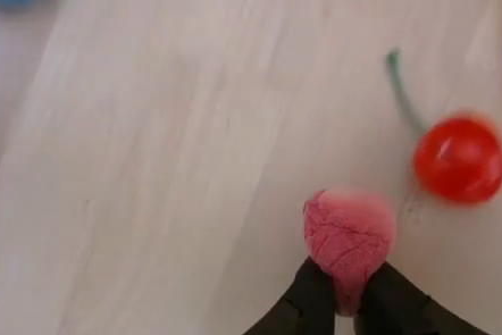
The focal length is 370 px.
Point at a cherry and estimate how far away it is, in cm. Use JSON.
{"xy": [459, 159], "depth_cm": 9.5}
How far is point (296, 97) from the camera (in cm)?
11.5
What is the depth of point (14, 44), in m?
0.123
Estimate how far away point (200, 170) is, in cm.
11.6
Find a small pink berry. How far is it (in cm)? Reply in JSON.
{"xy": [349, 232], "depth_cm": 9.1}
